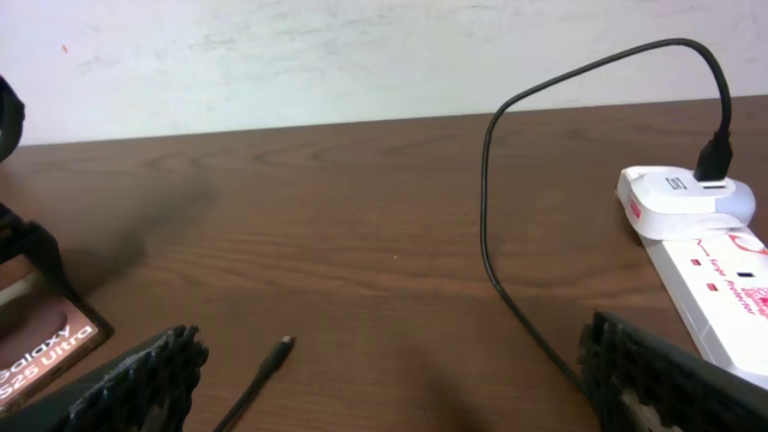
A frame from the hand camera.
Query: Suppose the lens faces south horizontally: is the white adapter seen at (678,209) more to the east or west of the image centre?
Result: West.
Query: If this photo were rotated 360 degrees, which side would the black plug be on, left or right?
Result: Right.
